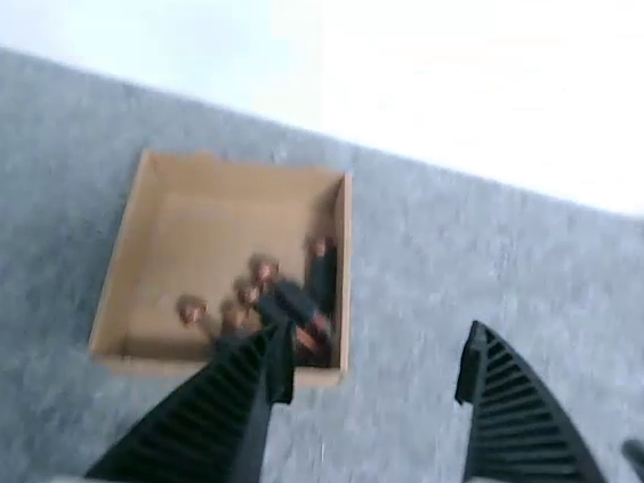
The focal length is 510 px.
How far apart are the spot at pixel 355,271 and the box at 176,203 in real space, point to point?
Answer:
5.9 in
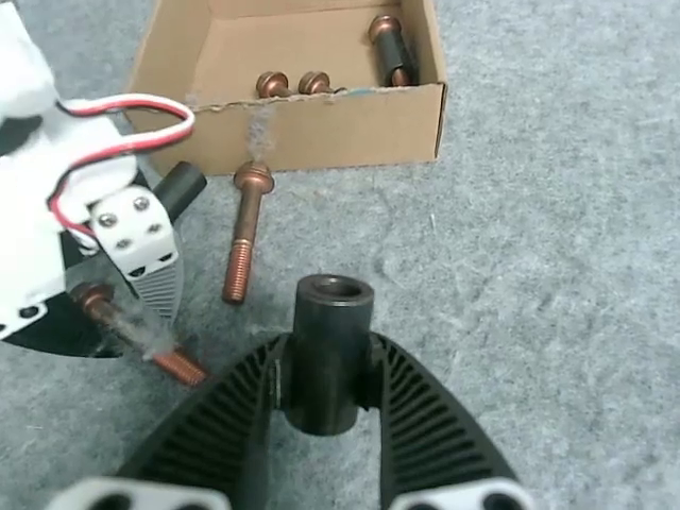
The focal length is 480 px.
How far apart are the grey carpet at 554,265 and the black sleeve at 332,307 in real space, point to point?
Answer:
6.0 in
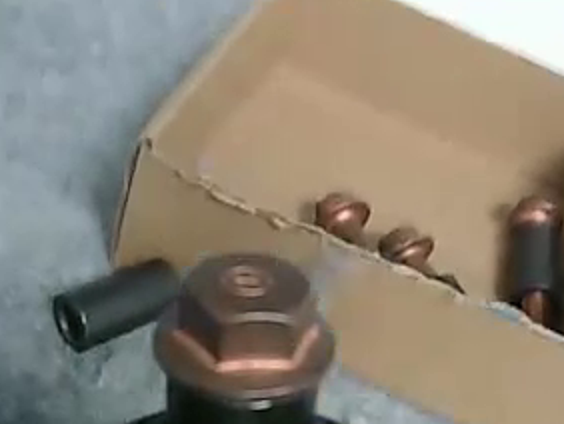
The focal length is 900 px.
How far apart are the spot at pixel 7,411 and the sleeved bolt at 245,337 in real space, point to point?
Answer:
6.3 in
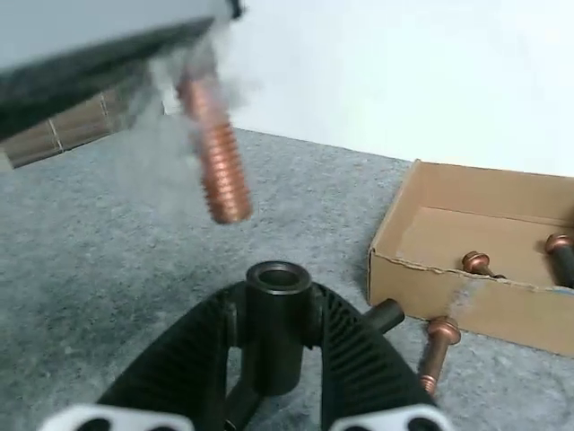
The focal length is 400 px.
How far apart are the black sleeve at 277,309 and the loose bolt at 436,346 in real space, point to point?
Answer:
6.9 in
